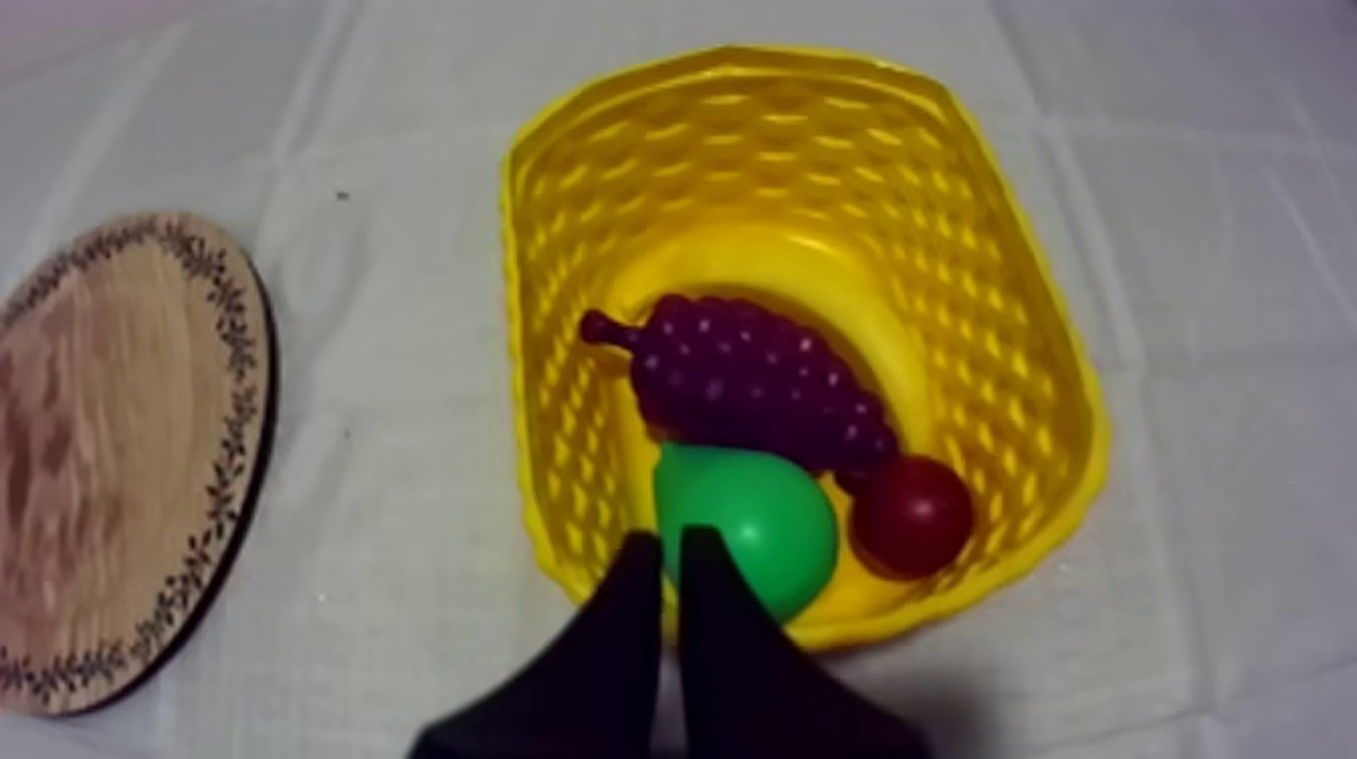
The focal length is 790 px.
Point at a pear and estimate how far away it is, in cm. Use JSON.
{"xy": [764, 529], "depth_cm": 25.5}
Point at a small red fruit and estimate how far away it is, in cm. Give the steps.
Position in the image: (913, 513)
Edges: (855, 544), (968, 490)
Span in the image = √((968 − 855)² + (544 − 490)²) = 125 px
Real span ≈ 4.6 cm
Distance from the camera = focal length × real span ÷ span in the image = 790 × 4.6 ÷ 125 = 29.1 cm
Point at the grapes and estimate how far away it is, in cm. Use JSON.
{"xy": [756, 380], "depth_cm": 27.8}
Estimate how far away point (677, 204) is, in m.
0.344
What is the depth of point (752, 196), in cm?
35.0
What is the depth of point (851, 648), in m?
0.287
